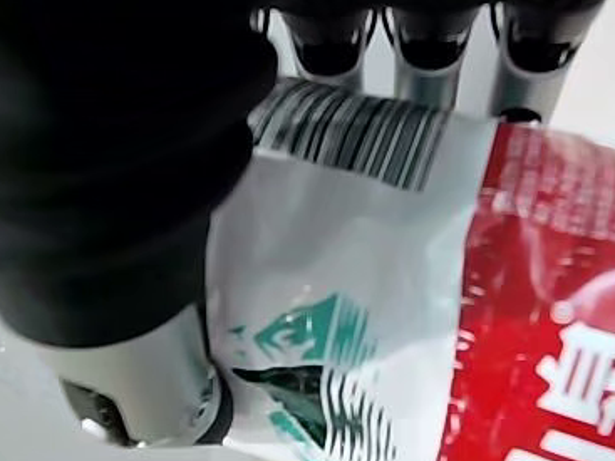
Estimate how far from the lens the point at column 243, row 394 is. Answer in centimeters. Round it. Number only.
9
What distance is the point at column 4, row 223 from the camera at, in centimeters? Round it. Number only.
5
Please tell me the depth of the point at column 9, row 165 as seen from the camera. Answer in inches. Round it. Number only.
2
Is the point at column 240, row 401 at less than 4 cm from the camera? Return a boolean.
false
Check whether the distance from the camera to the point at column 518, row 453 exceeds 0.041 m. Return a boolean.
true
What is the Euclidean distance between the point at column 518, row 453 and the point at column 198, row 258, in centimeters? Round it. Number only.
6
